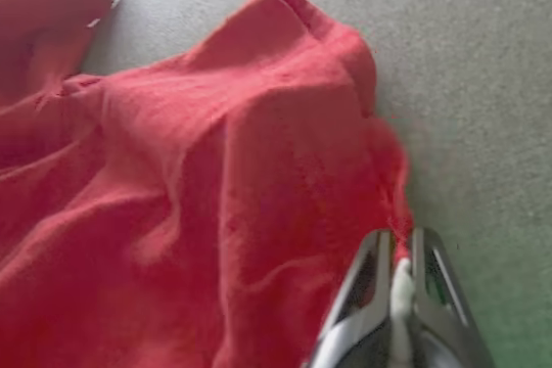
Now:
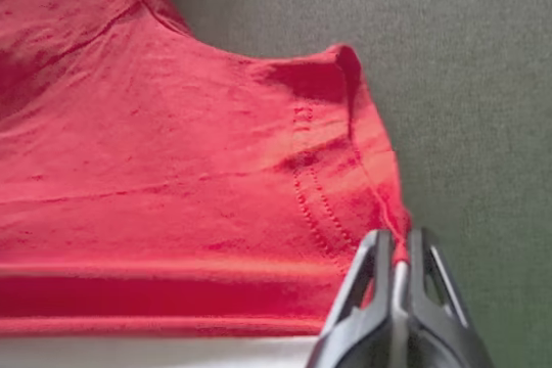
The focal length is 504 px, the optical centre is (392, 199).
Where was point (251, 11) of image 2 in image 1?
[511, 157]
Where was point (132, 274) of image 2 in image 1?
out of view
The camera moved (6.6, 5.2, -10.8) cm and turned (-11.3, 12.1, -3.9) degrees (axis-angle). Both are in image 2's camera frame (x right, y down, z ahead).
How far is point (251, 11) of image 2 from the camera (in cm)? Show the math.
In image 1: (511, 157)
Lens distortion: small
With the camera's turn undone = (511, 157) rotated by (11.3, -12.1, 3.9) degrees = (410, 61)
Parallax in x = 410 - 251 = 159 px
Pixels from centre = 410 - 392 = 18 px
Depth = (focal length * move right - pixels from centre * move ahead) / parallax = (504 * 6.6 - 18 * (-10.8)) / 159 = (3326.4 - (-194.4)) / 159 = 3520.8 / 159 = 22.1 cm
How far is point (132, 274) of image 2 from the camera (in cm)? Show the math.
In image 1: out of view, so can't triangulate
Estimated depth ≈ 16.9 cm
